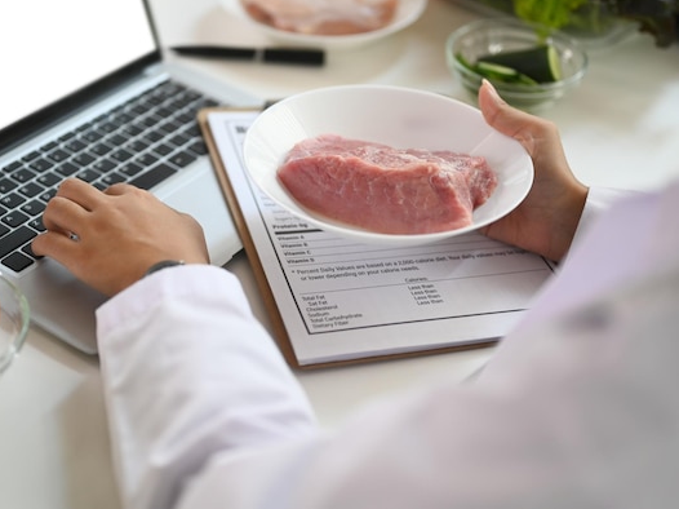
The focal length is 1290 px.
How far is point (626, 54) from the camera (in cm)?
121.0
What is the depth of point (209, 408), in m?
0.72
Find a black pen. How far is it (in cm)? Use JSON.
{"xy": [254, 54], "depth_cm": 115.5}
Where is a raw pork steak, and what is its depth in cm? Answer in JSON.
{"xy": [386, 184], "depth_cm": 87.4}
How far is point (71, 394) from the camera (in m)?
0.81
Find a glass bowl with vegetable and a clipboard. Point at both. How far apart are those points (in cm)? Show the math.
Glass bowl with vegetable: pixel (516, 61), depth ≈ 110.3 cm
Clipboard: pixel (267, 288), depth ≈ 87.3 cm
Difference in the image plane ≈ 28.2 cm
Depth difference = 110.3 − 87.3 = 23.0 cm
Straight-line distance = √(difference in the image plane² + depth difference²) = √(28.2² + 23.0²) = 36.4 cm
